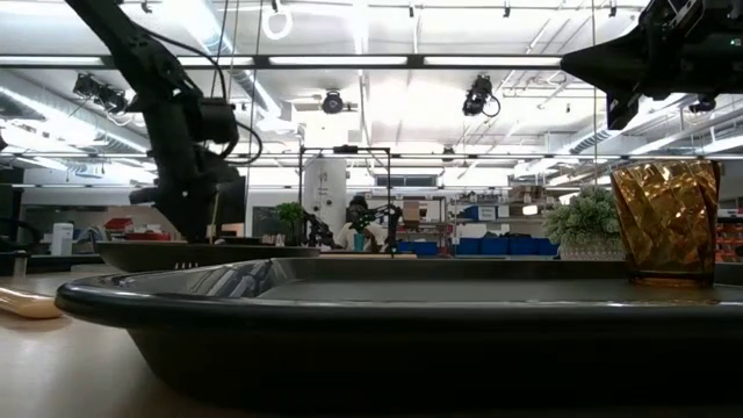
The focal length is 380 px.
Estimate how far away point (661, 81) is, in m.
0.391
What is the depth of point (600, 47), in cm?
38.0
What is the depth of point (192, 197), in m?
0.546
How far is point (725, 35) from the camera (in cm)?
35.0
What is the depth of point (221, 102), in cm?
63.0
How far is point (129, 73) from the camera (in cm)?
53.7
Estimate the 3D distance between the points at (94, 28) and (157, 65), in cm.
8.7
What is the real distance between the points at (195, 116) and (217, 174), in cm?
13.2
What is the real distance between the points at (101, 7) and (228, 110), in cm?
20.0
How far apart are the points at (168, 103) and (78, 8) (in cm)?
14.9
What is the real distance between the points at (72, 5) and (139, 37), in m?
0.080
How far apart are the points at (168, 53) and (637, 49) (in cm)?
58.1
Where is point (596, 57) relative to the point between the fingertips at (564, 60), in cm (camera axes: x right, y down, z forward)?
2.1, 0.4, -2.0
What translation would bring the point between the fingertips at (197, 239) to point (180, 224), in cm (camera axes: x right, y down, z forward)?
-2.2, -2.4, -0.9
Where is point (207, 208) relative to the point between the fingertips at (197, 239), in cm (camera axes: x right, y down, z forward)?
1.8, -4.8, -0.7
